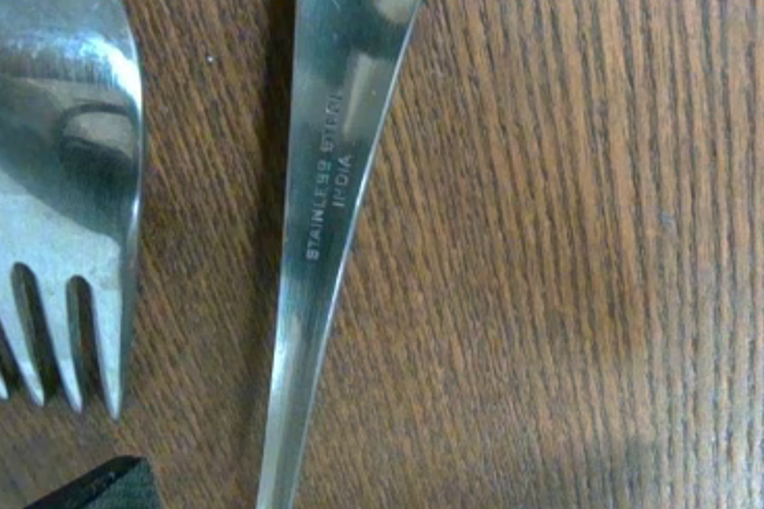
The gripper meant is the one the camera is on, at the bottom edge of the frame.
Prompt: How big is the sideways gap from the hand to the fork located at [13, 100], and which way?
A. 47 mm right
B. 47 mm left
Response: B. 47 mm left

